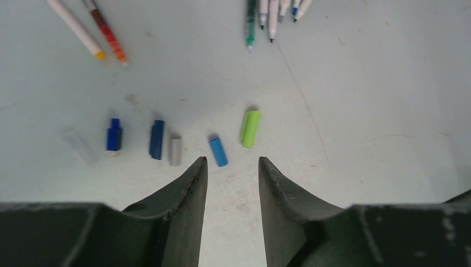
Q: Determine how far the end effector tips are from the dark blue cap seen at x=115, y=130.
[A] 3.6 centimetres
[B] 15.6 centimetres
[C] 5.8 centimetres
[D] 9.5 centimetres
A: B
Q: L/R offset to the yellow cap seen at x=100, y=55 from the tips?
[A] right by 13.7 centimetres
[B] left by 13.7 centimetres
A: B
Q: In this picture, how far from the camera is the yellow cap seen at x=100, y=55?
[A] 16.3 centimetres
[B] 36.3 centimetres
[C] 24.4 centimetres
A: C
